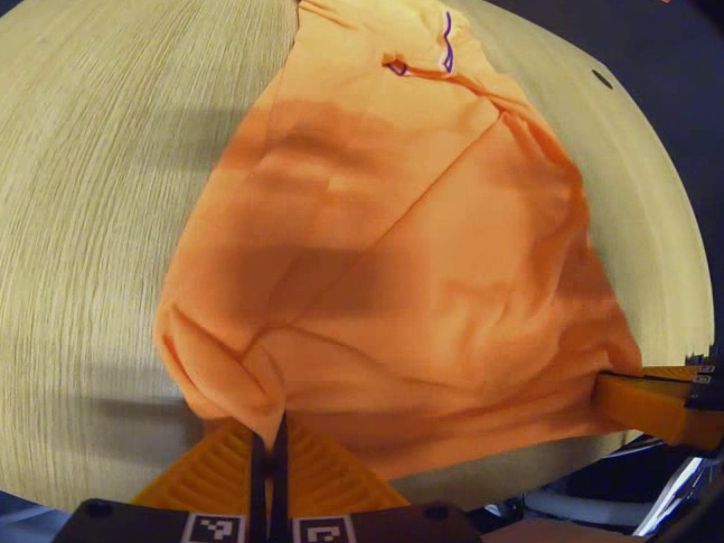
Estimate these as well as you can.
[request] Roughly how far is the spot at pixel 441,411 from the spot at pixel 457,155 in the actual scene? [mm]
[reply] 183 millimeters
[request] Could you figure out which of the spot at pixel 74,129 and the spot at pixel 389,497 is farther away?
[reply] the spot at pixel 74,129
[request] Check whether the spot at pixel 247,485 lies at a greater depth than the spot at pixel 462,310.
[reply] no
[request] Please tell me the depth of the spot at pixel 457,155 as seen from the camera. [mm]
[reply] 232 millimeters
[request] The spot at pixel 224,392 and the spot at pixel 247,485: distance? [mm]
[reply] 54 millimeters
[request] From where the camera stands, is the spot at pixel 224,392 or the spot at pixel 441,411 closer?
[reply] the spot at pixel 224,392
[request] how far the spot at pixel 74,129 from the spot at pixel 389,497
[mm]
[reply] 284 millimeters
